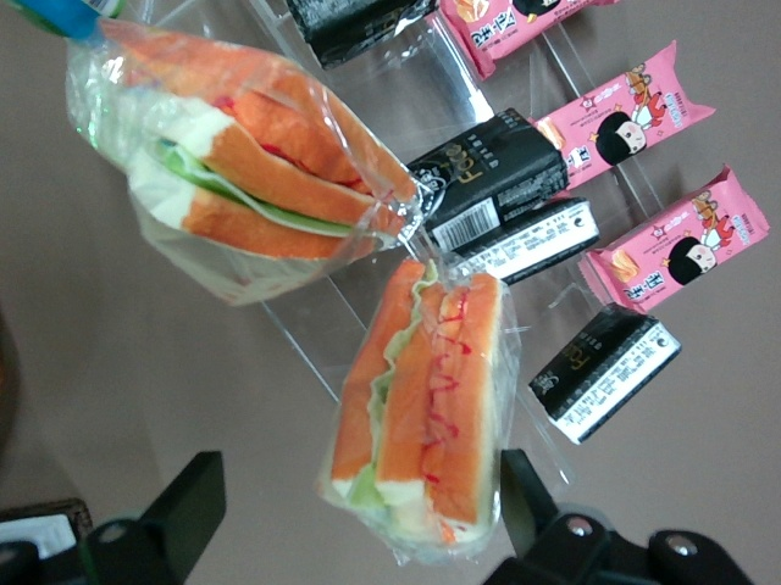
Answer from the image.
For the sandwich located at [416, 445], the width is 5 cm.
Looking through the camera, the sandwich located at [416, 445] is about 13 cm away.
